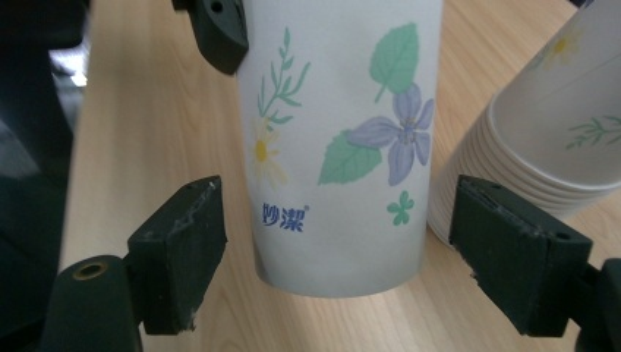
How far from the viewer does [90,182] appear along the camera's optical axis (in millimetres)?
246

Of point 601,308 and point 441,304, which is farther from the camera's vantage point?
point 441,304

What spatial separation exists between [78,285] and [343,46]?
0.082 m

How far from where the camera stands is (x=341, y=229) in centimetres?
10.3

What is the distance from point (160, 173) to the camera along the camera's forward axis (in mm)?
253

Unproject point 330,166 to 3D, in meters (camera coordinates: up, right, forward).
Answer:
(0.003, 0.006, 0.097)

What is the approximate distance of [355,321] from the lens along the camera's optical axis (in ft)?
0.658

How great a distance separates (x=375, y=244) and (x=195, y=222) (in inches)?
2.28

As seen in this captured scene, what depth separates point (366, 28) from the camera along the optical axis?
8.6 cm

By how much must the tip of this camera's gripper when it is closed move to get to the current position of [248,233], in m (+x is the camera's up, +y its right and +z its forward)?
(-0.035, -0.053, 0.116)

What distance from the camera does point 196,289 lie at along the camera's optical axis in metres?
0.079

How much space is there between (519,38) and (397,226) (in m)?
0.393

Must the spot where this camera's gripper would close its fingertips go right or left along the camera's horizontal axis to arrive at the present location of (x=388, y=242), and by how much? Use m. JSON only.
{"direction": "right", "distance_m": 0.018}

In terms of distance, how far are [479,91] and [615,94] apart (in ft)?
0.737

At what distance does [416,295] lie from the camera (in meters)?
0.211

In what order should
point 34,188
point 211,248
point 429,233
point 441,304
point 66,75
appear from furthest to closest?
point 66,75
point 34,188
point 429,233
point 441,304
point 211,248

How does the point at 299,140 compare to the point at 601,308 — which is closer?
the point at 601,308

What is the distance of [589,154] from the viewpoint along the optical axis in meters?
0.132

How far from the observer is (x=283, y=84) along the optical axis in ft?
0.307

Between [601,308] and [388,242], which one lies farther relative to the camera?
[388,242]

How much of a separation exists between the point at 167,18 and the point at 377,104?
0.368 m

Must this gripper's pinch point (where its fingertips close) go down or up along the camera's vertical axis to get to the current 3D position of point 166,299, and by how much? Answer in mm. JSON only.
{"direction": "down", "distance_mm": 20}

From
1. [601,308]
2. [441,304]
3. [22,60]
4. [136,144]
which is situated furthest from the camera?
[22,60]

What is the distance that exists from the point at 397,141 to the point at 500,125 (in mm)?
97

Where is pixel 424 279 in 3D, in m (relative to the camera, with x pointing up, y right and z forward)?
(-0.071, 0.078, 0.217)

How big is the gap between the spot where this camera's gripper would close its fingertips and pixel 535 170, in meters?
0.103

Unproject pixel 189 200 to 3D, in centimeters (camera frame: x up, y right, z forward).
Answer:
(-0.6, -3.1, 8.2)
